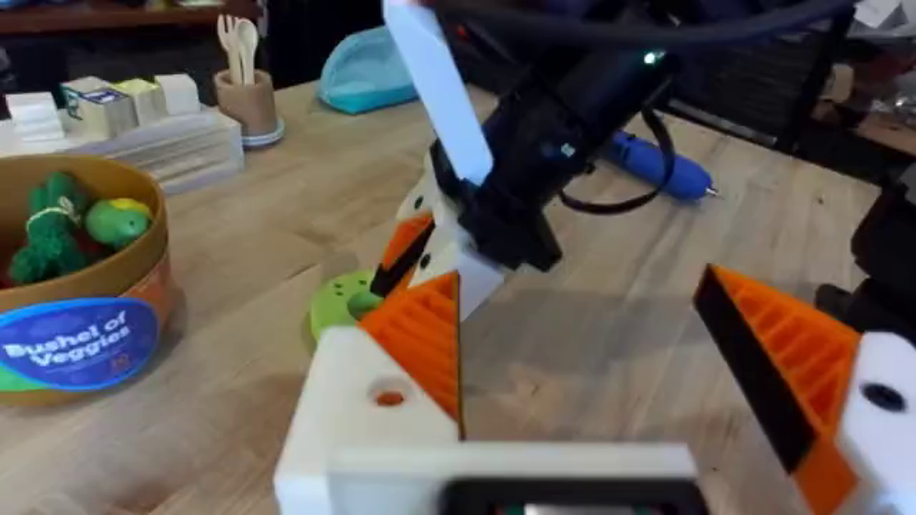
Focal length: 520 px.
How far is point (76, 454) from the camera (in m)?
0.282
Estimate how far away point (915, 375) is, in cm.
11.3
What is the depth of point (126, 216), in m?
0.283
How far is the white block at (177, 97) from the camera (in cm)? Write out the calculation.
Actual size ≈ 3.9 cm
Opposite edges: (175, 74), (179, 114)
Size in pixels = sqrt((179 - 175)^2 + (114 - 74)^2) = 40 px
Depth = focal length * actual size / size in pixels = 520 * 3.9 / 40 = 50.7 cm
